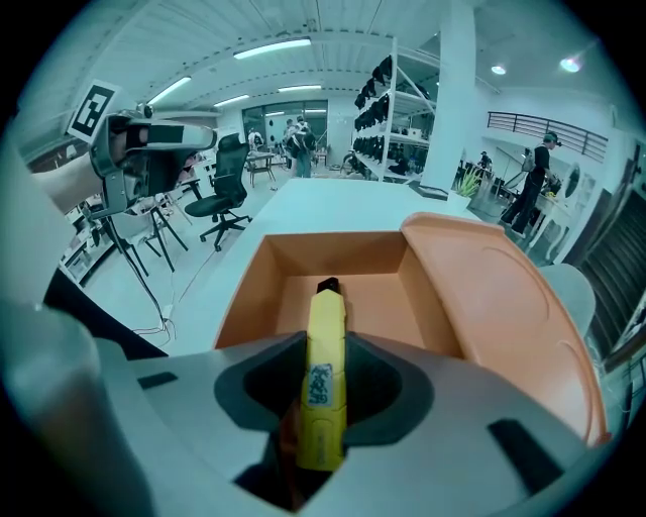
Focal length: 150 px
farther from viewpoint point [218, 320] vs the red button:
No red button in this image.
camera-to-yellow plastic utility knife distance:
9.8 centimetres.
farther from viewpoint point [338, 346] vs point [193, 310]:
Point [193, 310].
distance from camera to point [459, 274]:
8.4 centimetres.
